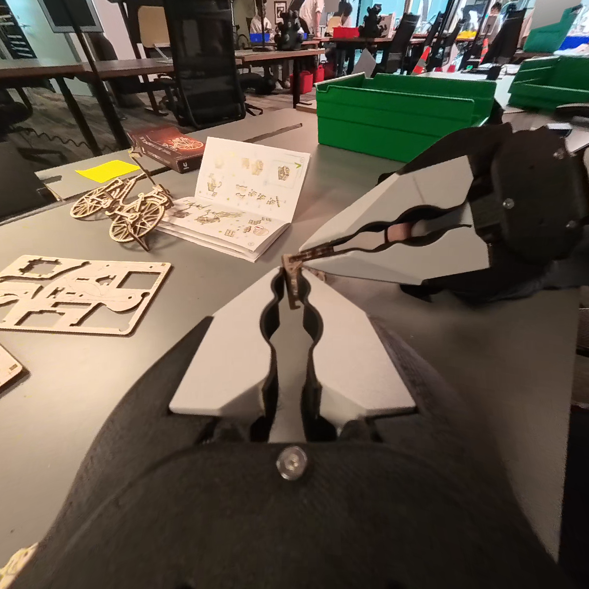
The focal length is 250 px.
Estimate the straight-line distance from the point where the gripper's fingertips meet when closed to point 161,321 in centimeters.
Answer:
13.8

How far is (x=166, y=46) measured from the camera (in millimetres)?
1989

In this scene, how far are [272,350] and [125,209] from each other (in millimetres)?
329

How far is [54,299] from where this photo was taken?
0.23 meters

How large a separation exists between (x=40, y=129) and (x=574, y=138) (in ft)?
15.98

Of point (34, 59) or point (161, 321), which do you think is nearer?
point (161, 321)

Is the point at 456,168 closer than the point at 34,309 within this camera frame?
Yes

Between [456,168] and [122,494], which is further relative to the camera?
[456,168]

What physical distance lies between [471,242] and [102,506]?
0.17 m

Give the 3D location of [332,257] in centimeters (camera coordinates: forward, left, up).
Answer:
(12.9, -2.0, 1.9)

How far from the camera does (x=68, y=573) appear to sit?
0.04 m

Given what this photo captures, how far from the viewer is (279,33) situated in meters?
2.67

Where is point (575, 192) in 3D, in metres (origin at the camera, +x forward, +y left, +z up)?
(0.137, -0.155, 0.056)

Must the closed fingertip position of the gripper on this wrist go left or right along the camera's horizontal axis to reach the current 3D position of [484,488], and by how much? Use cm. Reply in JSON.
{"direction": "right", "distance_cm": 3.8}

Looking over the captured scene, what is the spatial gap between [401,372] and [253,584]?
0.06m

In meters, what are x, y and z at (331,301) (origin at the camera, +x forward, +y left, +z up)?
(0.105, -0.016, -0.003)

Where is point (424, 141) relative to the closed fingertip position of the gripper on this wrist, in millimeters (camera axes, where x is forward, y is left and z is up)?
(272, -222, 247)

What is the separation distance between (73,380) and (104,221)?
0.23m

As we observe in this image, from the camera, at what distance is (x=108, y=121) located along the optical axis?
198.4 centimetres

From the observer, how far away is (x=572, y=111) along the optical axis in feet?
2.21

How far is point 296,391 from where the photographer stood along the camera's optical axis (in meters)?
0.17

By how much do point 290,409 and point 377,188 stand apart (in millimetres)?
145

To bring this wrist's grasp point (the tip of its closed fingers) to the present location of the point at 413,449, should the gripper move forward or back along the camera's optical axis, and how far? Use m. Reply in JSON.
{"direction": "back", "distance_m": 0.096}

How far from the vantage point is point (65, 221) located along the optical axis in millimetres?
329

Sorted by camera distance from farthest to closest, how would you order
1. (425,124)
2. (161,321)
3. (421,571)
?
(425,124)
(161,321)
(421,571)

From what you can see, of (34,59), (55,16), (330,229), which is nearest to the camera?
(330,229)

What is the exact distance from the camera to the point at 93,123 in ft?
10.88
